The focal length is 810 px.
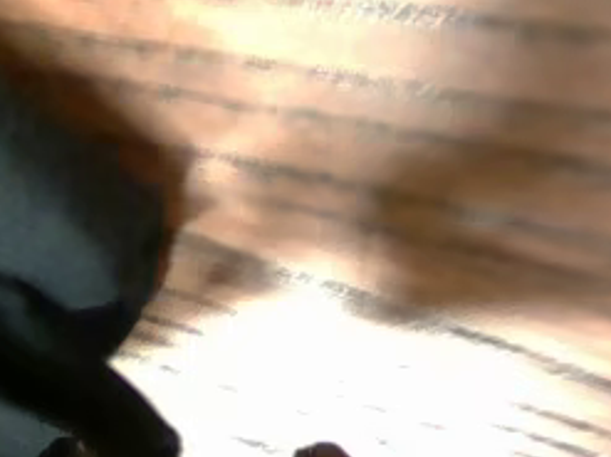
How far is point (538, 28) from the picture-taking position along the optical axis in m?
0.096

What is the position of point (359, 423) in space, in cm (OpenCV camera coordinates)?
(0.8, 2.9, 12.2)

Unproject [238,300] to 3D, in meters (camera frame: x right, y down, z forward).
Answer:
(-0.010, 0.010, 0.118)

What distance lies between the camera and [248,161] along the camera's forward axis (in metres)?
0.110

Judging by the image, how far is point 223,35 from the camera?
0.342 feet

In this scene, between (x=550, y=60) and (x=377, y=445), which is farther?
(x=377, y=445)

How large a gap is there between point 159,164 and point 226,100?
0.014m

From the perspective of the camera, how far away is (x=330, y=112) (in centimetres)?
10.5

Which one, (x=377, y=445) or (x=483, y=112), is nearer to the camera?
(x=483, y=112)

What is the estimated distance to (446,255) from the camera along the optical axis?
0.357 ft

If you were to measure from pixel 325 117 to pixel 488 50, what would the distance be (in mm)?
21

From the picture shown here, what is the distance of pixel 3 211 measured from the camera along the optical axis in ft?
0.363

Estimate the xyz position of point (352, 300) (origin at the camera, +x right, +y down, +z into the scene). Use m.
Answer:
(0.006, 0.010, 0.114)

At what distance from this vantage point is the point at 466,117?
10.1cm

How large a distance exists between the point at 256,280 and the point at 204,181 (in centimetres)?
1.6

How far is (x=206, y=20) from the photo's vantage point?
104 millimetres

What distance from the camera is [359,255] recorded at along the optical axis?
11.2cm

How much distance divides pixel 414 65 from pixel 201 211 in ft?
0.118
